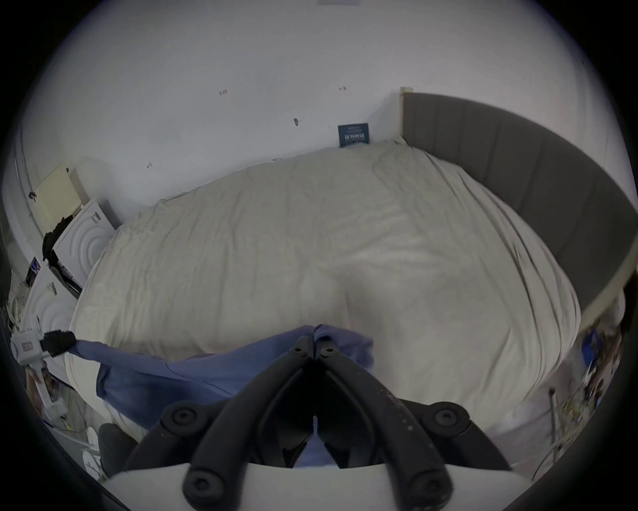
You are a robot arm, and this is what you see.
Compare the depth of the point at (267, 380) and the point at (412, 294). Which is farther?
The point at (412, 294).

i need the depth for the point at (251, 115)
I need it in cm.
77.7 cm.

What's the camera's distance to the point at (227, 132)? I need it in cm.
81.3 cm.

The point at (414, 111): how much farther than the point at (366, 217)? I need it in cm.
22.0 cm.

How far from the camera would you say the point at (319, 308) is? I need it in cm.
30.5 cm.

